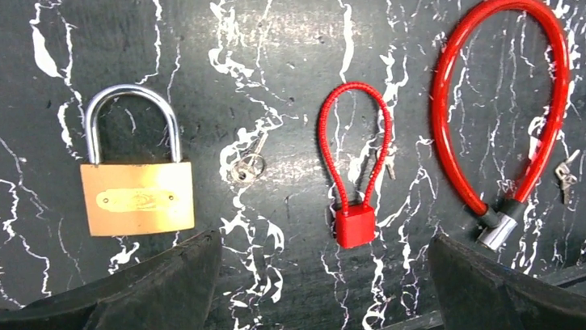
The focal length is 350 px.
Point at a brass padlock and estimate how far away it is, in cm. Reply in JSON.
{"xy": [139, 194], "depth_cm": 23.4}
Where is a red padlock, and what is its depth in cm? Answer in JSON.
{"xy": [356, 217], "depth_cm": 30.2}
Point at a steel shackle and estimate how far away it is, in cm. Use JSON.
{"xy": [127, 89], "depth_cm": 22.0}
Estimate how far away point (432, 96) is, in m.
0.311
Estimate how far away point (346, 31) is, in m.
0.268
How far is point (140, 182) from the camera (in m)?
0.231
